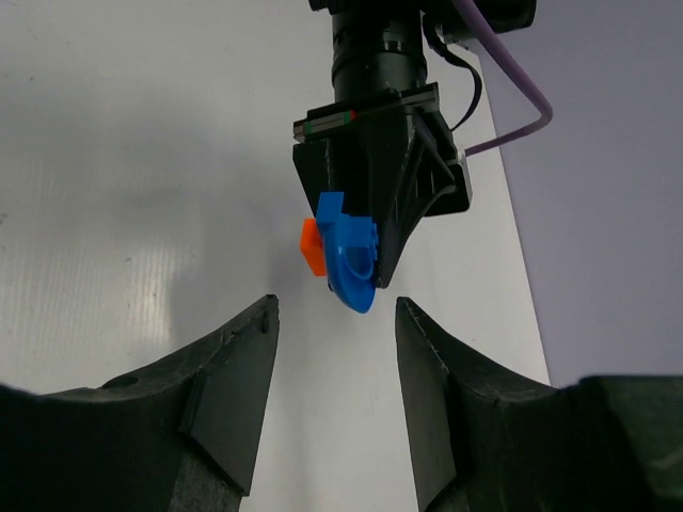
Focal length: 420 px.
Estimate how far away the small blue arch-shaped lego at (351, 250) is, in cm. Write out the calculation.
True size ~ 5.2 cm
Edge pixels: (339, 192), (364, 312)
Size in the image = sqrt((364 - 339)**2 + (312 - 192)**2) = 123 px
Distance = focal length * true size / size in the image = 420 * 5.2 / 123 = 17.8 cm
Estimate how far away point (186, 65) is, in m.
0.405
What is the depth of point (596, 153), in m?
0.557
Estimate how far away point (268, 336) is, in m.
0.131
